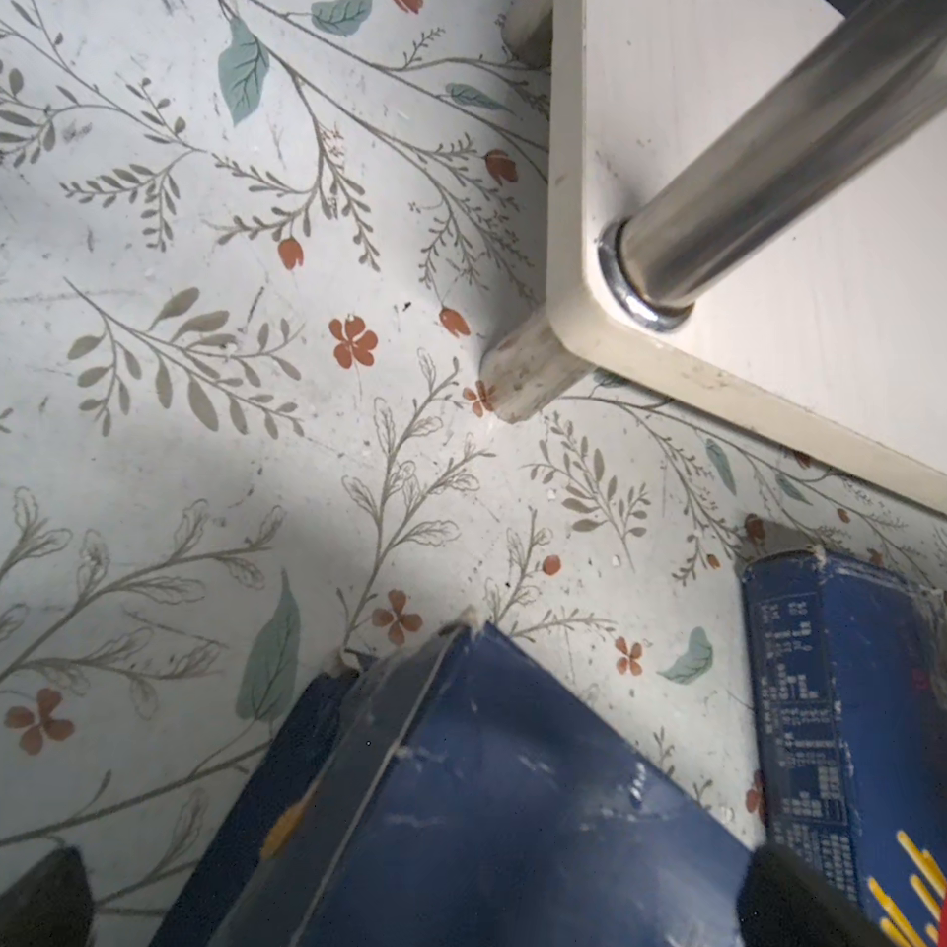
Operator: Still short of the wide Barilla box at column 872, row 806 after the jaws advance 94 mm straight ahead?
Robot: no
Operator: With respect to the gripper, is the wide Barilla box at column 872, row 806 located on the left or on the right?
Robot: right
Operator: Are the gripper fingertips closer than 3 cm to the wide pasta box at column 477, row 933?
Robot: yes
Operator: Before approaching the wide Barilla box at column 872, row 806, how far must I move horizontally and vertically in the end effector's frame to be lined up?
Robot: right: 134 mm / down: 72 mm
